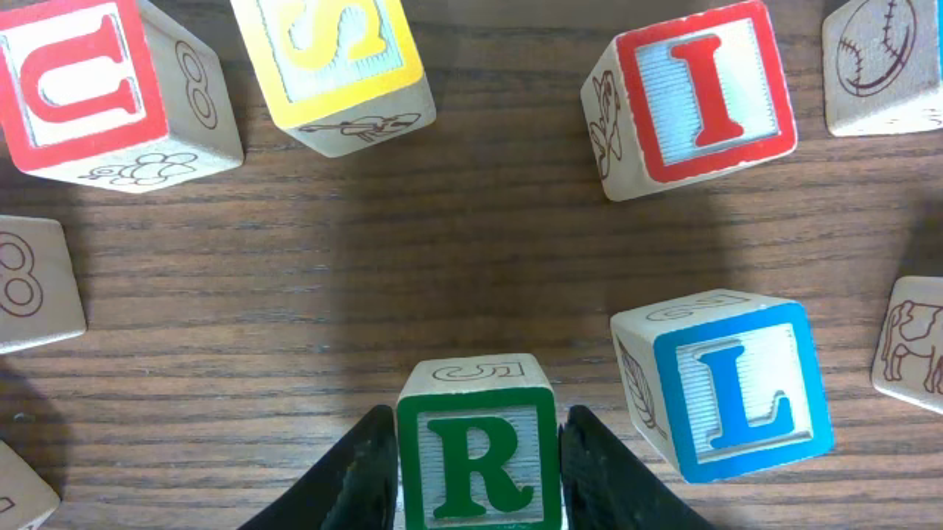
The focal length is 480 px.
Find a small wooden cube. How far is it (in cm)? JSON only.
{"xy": [476, 412], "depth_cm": 8.8}
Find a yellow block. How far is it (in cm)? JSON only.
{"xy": [267, 37], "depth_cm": 8.8}
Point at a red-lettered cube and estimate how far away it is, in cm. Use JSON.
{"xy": [685, 94], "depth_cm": 8.8}
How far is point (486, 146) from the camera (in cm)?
11.8
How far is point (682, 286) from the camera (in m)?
0.119
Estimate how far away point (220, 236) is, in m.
0.119
